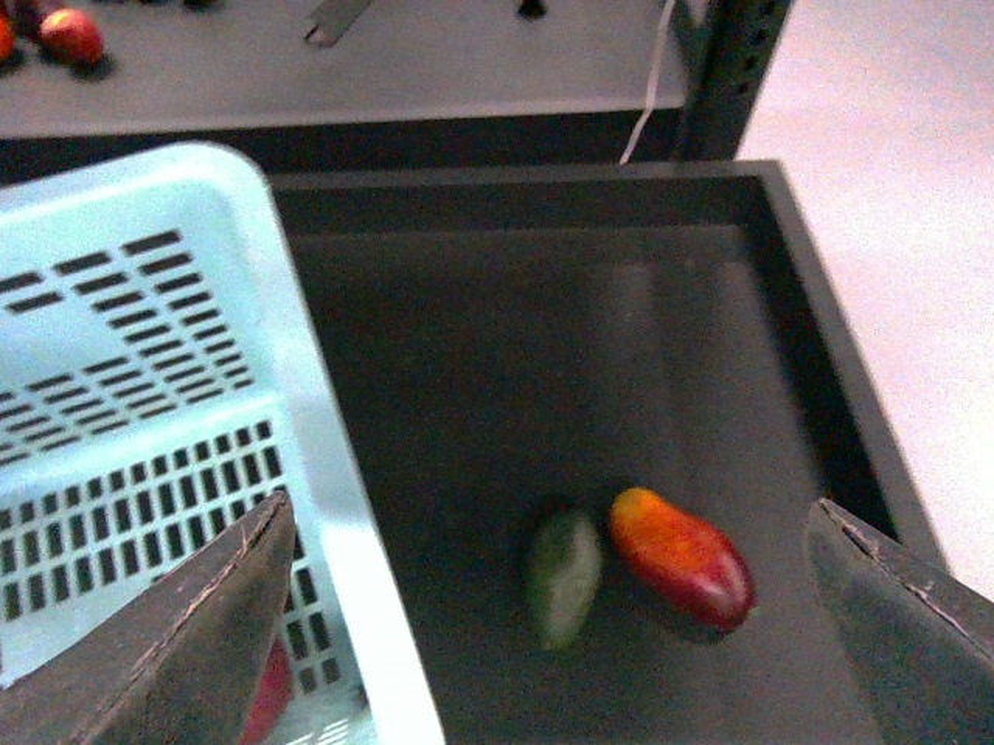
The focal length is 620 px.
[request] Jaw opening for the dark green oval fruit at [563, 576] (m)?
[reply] Probably around 0.056 metres.
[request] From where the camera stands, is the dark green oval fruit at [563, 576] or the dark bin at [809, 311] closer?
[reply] The dark green oval fruit, it seems.
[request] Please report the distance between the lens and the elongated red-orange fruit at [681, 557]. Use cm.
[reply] Approximately 45.1 centimetres.
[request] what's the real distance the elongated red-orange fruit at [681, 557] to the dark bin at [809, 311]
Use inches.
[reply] I get 10.5 inches.
